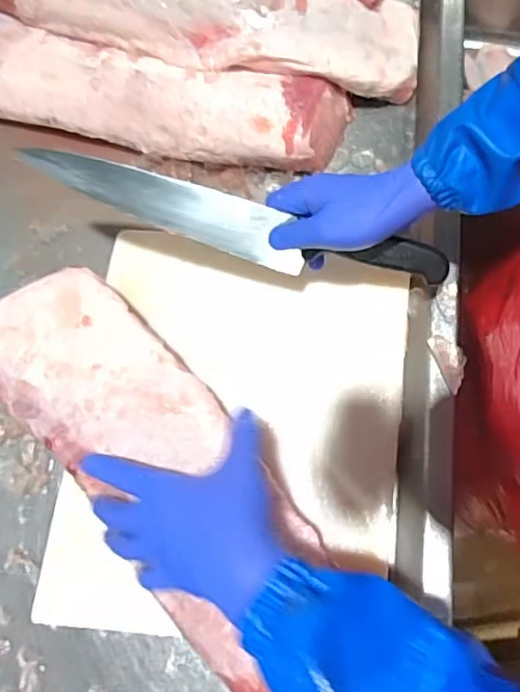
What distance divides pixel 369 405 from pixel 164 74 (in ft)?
1.30

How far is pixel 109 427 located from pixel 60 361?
0.07 metres

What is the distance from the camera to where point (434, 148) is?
41.7cm

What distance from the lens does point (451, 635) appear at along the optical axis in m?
0.32

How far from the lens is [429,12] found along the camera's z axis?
0.63 m

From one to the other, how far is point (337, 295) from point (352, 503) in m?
0.20

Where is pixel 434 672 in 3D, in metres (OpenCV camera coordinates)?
(0.096, 0.173, 0.304)

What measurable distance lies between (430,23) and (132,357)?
1.616 feet

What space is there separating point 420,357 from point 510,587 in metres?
0.94

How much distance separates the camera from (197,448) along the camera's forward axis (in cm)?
49.6

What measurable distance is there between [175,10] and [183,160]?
14.3 centimetres

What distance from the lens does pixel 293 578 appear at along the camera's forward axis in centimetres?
33.9

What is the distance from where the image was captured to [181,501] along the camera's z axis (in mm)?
417

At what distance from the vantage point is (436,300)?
0.54m

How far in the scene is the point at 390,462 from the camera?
20.65 inches

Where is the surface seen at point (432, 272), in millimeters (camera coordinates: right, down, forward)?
(159, -66, 497)

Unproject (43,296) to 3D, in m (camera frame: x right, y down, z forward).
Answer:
(-0.176, -0.045, 0.554)

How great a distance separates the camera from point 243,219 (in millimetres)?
513
